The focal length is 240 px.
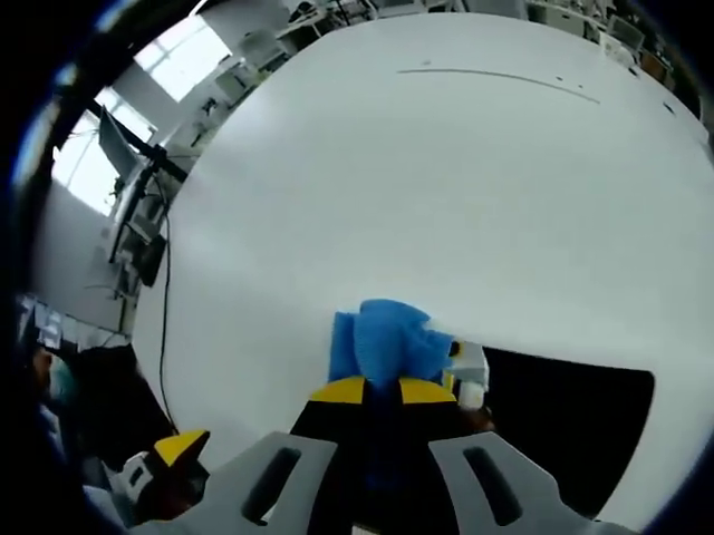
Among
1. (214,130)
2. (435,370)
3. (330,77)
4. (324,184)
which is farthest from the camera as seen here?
(214,130)

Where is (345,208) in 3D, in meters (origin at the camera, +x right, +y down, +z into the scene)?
(-0.021, -0.051, 0.183)

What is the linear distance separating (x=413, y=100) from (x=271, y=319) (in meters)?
0.263

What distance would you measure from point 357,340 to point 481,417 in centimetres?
8.3

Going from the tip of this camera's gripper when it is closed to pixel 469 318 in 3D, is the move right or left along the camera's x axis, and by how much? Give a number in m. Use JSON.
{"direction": "right", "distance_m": 0.046}

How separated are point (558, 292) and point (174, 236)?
19.78 inches

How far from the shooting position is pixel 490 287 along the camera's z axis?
0.425 ft

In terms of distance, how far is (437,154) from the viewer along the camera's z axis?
172mm

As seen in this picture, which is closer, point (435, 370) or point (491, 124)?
point (435, 370)

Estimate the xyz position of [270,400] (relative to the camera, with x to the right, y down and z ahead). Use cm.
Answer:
(-7.8, 9.9, 15.1)

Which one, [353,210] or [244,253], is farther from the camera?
[244,253]

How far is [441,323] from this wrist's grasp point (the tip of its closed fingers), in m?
0.040

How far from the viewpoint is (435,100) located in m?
0.197

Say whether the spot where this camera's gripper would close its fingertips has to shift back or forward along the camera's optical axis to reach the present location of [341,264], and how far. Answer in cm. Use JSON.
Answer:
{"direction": "forward", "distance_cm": 3.9}

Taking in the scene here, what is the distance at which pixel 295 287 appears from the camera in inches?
6.87

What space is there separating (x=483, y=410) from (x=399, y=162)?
0.625 ft

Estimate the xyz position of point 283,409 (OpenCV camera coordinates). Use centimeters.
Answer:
(-6.5, 10.2, 14.6)

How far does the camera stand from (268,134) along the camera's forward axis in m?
0.283

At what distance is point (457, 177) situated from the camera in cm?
15.9

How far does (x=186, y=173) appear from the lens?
54.8 centimetres

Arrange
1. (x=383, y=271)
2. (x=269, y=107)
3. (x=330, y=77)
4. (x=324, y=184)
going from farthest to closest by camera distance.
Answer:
1. (x=269, y=107)
2. (x=330, y=77)
3. (x=324, y=184)
4. (x=383, y=271)

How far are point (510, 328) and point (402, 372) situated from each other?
0.227 ft

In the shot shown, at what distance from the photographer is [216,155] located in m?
0.341

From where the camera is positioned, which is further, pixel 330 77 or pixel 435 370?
pixel 330 77

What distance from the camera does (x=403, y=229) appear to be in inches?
6.31

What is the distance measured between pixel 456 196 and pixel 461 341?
0.328ft

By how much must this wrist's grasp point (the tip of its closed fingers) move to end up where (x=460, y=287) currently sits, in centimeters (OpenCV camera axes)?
(4.3, -4.7, 0.8)
